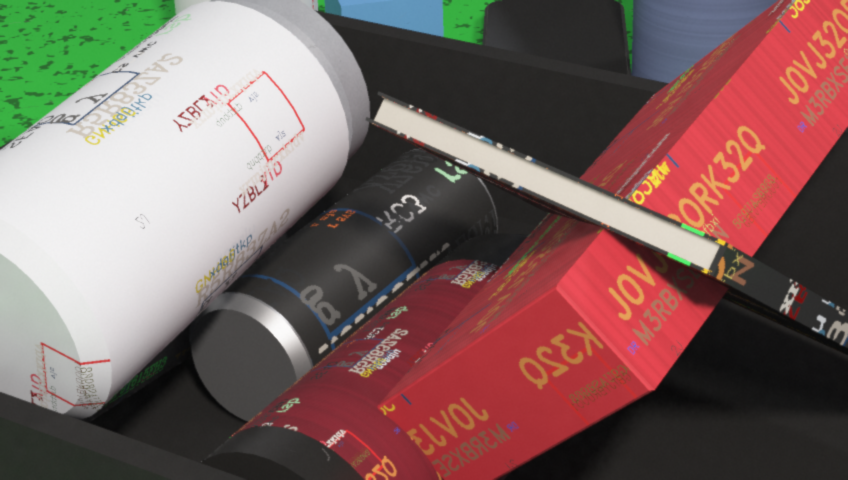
What's the 3D distance the book @ x=622, y=222 to the can @ x=334, y=278?
A: 0.177 m
B: 0.088 m
C: 0.044 m
A: 0.177 m
Depth check: is the can @ x=334, y=278 in front of the jar @ x=164, y=190 from the camera's point of view?
A: Yes
B: No
B: No
Looking at this photo, what's the depth of the book @ x=622, y=222?
A: 2.255 m
B: 1.056 m
C: 0.494 m
C: 0.494 m
How far does the camera sit from the surface at x=106, y=59?
A: 1.949 m
B: 0.956 m
B: 0.956 m
Distance from camera to the surface at x=145, y=388 minus distance to the surface at x=29, y=472: what is it?
A: 0.076 m
B: 0.251 m
C: 0.138 m
C: 0.138 m
